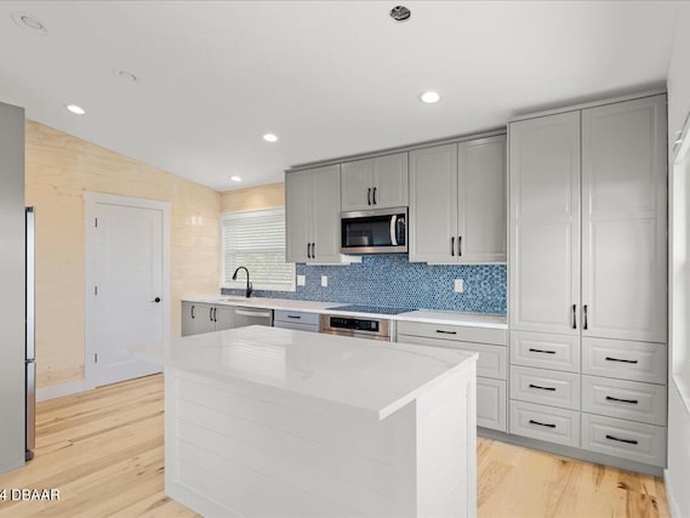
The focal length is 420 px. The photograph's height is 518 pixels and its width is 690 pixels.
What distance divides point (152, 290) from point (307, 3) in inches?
154

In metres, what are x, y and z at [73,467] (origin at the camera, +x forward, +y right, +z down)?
(2.78, -1.80, 1.38)

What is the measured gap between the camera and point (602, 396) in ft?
8.79

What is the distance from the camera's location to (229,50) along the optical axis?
2576mm

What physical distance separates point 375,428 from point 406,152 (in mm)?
2681

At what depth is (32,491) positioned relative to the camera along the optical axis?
250 centimetres

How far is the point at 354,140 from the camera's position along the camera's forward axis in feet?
12.2

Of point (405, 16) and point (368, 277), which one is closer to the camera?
point (405, 16)

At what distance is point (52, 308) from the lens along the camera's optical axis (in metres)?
4.10

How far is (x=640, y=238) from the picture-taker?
254cm

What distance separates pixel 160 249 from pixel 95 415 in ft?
6.68

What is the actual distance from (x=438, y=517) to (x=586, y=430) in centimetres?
166

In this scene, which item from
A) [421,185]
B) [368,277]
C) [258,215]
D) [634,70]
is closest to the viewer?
[634,70]

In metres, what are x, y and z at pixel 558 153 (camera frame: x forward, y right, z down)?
(2.82, 1.45, -0.72)

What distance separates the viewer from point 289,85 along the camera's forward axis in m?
2.92

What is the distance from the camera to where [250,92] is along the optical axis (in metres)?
3.08

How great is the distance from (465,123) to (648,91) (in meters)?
1.15

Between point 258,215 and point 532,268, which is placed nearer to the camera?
point 532,268

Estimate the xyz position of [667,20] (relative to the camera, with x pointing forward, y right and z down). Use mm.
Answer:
(1990, 1556, -1152)

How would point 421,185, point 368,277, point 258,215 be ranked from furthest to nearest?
point 258,215 → point 368,277 → point 421,185

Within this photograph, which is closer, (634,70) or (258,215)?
(634,70)

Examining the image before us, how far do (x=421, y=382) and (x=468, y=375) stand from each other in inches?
21.6

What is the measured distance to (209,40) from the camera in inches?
98.3
